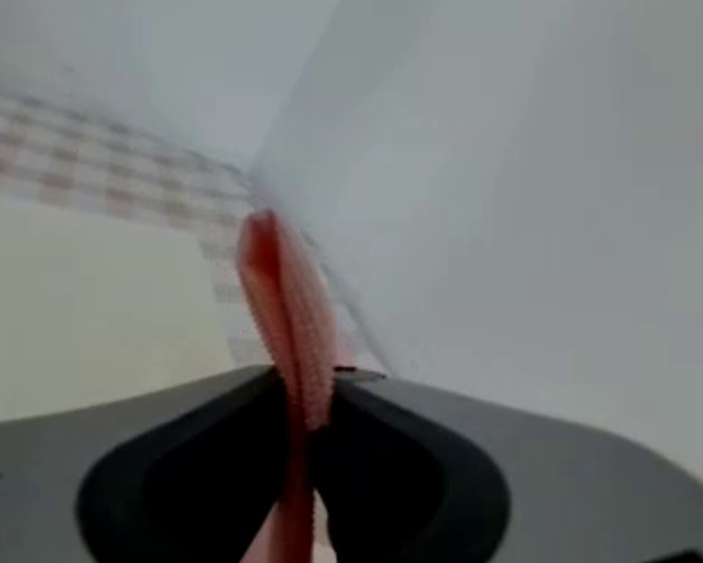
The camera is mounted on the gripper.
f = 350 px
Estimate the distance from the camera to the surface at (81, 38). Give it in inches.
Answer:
14.2 in
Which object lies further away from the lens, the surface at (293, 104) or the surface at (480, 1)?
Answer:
the surface at (293, 104)
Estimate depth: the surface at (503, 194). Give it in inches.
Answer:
14.0 in
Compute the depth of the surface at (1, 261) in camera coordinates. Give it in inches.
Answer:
6.0 in
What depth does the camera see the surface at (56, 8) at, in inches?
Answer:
12.0 in
